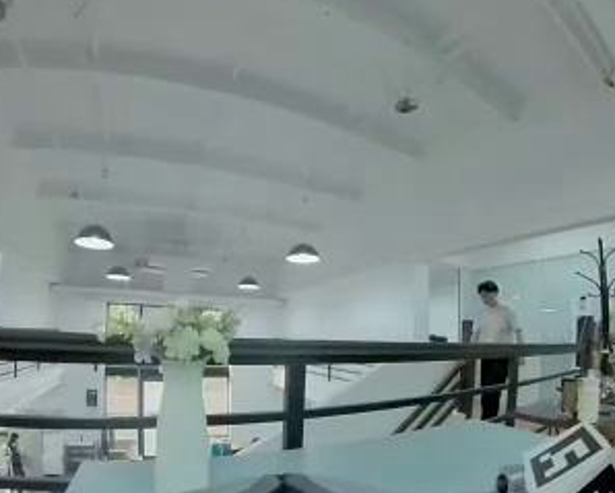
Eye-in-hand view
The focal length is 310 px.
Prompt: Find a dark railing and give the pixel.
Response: (17, 347)

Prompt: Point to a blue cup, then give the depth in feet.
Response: I can't see the blue cup here.

